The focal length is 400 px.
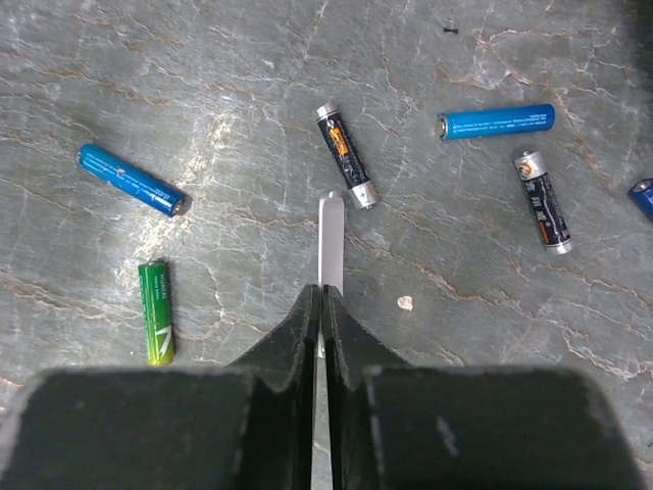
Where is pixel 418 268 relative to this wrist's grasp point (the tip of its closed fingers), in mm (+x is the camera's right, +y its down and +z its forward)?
(42, -8, 19)

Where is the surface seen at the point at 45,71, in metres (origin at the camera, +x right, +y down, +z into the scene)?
(-0.112, -0.069, 0.158)

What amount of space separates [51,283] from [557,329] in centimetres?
22.0

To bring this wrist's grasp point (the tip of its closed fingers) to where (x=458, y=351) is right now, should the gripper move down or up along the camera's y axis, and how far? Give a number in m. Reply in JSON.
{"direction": "down", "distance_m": 0.028}

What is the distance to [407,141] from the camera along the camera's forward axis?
16.1 centimetres

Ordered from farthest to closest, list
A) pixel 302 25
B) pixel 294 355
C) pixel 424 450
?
pixel 302 25
pixel 294 355
pixel 424 450

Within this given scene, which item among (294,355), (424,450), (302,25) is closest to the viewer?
(424,450)

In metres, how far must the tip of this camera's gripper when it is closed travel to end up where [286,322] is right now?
0.042

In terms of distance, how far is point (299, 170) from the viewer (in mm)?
163

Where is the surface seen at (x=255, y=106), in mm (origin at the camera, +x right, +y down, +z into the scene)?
(-28, -56, 160)

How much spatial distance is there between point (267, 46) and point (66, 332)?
14.8 cm

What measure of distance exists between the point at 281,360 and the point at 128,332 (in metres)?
0.119

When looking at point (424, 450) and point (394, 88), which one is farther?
point (394, 88)

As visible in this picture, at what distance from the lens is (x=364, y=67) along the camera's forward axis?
158 mm

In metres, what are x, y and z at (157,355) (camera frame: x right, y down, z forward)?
(-0.069, 0.045, 0.164)

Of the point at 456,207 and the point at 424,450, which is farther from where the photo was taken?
the point at 456,207

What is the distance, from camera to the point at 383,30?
156mm

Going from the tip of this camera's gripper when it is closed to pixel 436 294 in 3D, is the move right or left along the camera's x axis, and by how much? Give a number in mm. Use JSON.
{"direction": "right", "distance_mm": 50}

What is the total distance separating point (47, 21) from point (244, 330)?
14.6 centimetres

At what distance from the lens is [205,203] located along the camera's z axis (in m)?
0.165

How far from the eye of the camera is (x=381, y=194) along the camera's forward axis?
164 mm

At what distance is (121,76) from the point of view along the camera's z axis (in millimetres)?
158

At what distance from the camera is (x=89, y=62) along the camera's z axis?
157 mm

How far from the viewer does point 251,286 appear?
0.556 feet

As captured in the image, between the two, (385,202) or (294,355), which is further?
(385,202)

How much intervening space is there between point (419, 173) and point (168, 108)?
0.105 m

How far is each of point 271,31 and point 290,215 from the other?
73 mm
